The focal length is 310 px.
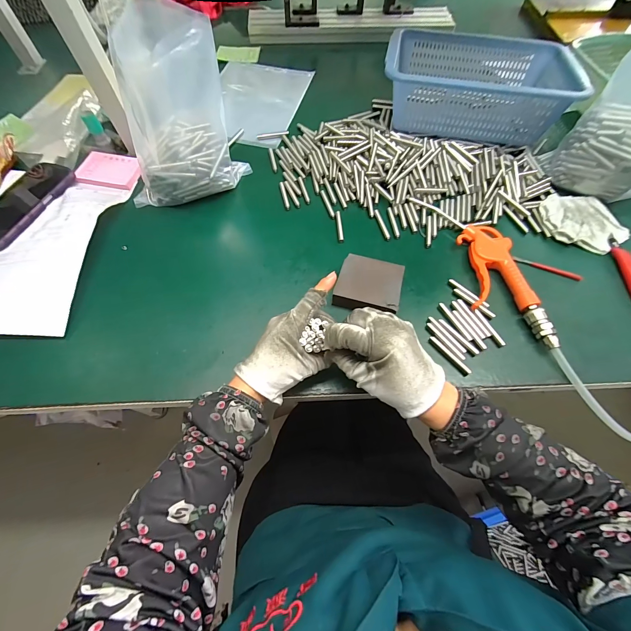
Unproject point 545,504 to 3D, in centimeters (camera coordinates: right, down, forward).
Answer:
(19.0, 15.7, 25.5)

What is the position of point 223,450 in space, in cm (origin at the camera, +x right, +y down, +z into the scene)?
(-8.0, 11.8, 26.8)

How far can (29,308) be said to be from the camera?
1.261 feet

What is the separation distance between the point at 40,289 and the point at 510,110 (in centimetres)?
72.9

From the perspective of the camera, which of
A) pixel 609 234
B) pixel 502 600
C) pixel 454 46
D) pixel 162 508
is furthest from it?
pixel 454 46

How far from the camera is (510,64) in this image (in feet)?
1.921

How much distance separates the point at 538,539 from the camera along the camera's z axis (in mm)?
268

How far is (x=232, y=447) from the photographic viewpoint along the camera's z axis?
0.270m

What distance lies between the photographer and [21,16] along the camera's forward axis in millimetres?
669

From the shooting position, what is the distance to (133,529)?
0.229 meters

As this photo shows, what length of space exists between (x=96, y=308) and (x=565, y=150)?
0.717m

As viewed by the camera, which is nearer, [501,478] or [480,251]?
[501,478]

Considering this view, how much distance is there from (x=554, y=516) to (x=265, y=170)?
1.884 ft

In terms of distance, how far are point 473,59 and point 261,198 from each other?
0.513 metres

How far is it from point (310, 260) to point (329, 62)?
686 millimetres

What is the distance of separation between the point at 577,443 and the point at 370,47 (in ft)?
4.658

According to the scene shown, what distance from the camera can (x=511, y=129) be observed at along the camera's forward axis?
1.699ft

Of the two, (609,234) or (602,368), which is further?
(609,234)

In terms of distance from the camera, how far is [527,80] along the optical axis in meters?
0.582

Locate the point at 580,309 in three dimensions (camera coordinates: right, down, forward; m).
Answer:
(0.347, -0.008, 0.403)

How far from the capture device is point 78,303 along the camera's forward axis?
1.272 ft

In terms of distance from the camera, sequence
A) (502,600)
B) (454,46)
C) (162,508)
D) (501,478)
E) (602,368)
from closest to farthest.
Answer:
(502,600), (162,508), (501,478), (602,368), (454,46)

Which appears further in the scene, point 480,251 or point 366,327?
point 480,251
